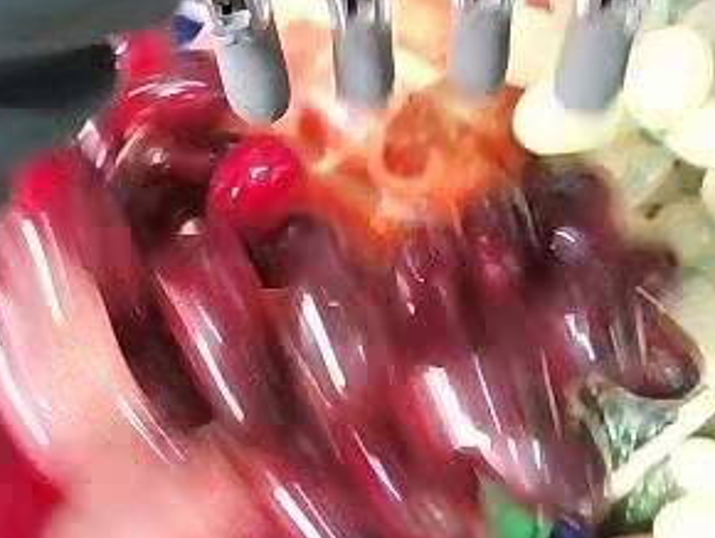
The spot at pixel <671, 529> vs the spot at pixel <242, 223>: is the first one farther from the camera?
=> yes
Is the spot at pixel <23, 159> located more distant from the camera compared to the spot at pixel <588, 38>?
=> no
Assess if the spot at pixel <696, 502> is at a larger distance from the camera than the spot at pixel <486, 23>.
=> yes
